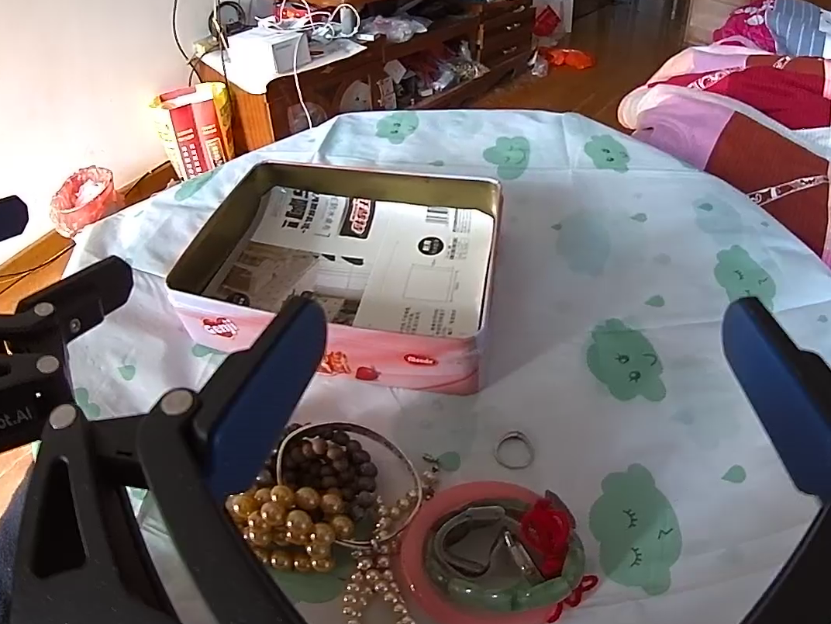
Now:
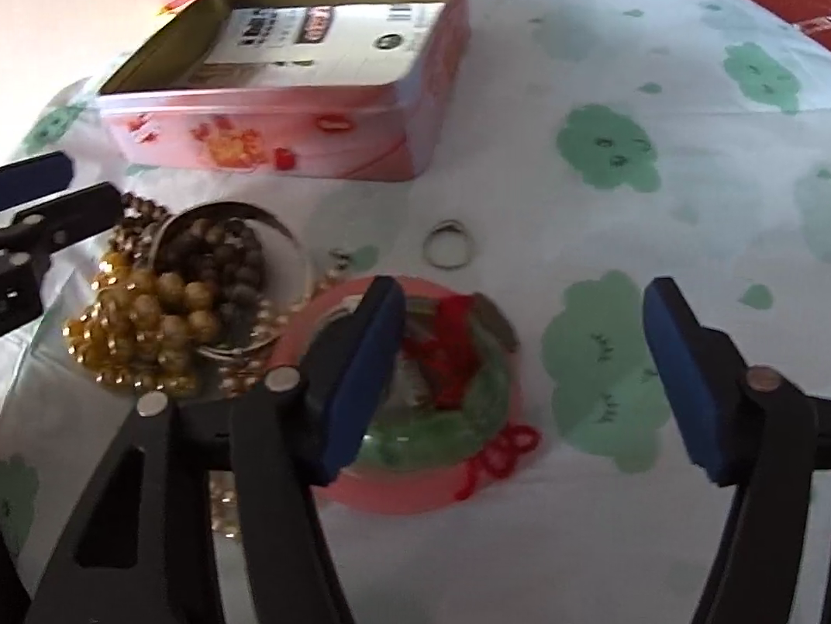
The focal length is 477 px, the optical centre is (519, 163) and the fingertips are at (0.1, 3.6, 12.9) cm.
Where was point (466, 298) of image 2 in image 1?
[545, 499]
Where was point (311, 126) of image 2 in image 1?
[396, 358]
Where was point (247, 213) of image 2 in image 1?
[349, 427]
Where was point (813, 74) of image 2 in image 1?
[787, 275]
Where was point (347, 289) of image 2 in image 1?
[457, 495]
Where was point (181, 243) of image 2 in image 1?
[299, 454]
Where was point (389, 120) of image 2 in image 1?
[467, 361]
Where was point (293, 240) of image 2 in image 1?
[396, 452]
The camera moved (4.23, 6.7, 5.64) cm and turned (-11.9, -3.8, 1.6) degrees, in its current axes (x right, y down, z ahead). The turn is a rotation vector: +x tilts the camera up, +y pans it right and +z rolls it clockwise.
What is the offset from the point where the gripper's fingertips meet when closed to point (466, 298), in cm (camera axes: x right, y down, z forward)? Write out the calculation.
In image 1: (545, 499)
Lens distortion: too large to triangulate
Estimated depth ≈ 13.1 cm
Right of the camera = (x − centre x) × depth / focal length = (466 − 519) × 13.1 / 477 = -1.5 cm
Down from the camera = (y − centre y) × depth / focal length = (298 − 163) × 13.1 / 477 = 3.7 cm
From the fingertips = (right, down, depth) − fingertips = (-1.5, 3.7, 13.1) − (0.1, 3.6, 12.9) = (-1.6, 0.1, 0.2) cm
Is that point where the fingertips would close? yes
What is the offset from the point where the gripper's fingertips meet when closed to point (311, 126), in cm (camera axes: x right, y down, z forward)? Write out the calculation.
In image 1: (396, 358)
Lens distortion: noticeable, but triangulation still works here
With the camera's turn undone = (396, 358) rotated by (11.9, 3.8, -1.6) degrees = (439, 251)
Parallax in x = 439 − 311 = 128 px
Pixels from centre = 439 − 519 = -80 px
Depth = (focal length × move right − pixels from centre × move ahead) / parallax = (477 × 4.23 − (-80) × 5.64) / 128 = (2017.71 − (-451.2)) / 128 = 2468.91 / 128 = 19.3 cm
Right of the camera ≈ -9.0 cm
Down from the camera ≈ -1.6 cm
From the fingertips = (right, down, depth) − fingertips = (-9.0, -1.6, 19.3) − (0.1, 3.6, 12.9) = (-9.1, -5.2, 6.4) cm
Is that point where the fingertips would close? no
